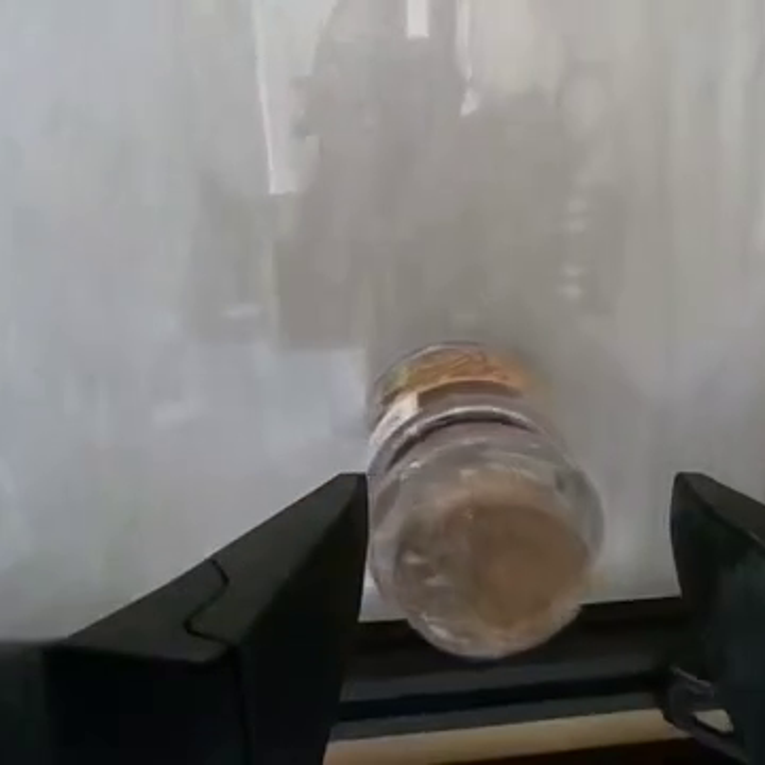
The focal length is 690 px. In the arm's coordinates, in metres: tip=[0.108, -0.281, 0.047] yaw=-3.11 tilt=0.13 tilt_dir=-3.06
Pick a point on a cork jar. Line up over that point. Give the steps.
Cork jar: at (481, 500)
Where the gripper would land: (526, 508)
Offset right in the image: about -0.008 m
Offset up in the image: about 0.003 m
Image right, in the arm's axes = (cos(yaw), sin(yaw)) = (cos(-3.11), sin(-3.11)) = (-1.000, -0.032)
Image up, in the arm's axes = (-sin(yaw), cos(yaw)) = (0.032, -1.000)
Move = offset right * image right + offset up * image up = -0.008 * (-1.000, -0.032) + 0.003 * (0.032, -1.000) = (0.008, -0.003) m
Target = tip + move = (0.108, -0.281) + (0.008, -0.003) = (0.116, -0.284) m
Length of the move = sqrt(0.008^2 + (-0.003)^2) = 0.009 m
Lined up already (within 0.02 m)? 0.009 < 0.02, so yes
